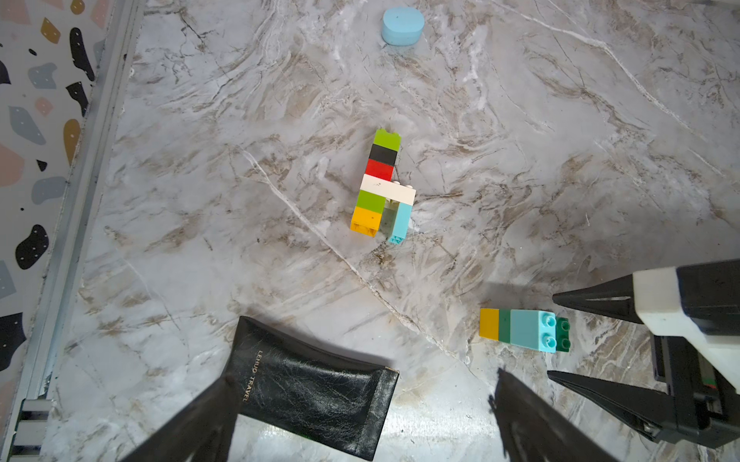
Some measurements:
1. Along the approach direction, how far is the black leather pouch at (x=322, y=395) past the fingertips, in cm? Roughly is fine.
roughly 11 cm
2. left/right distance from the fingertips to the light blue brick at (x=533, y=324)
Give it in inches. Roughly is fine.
right: 6 in
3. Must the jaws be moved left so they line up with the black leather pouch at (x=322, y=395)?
yes
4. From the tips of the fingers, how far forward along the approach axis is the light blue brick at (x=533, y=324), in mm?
roughly 122 mm
